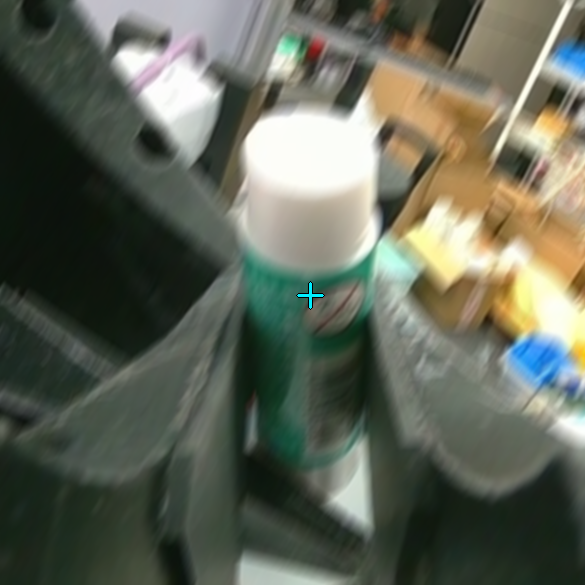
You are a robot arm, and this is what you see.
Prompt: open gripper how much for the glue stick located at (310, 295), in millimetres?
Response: 17

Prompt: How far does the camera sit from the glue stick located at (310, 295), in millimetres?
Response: 113

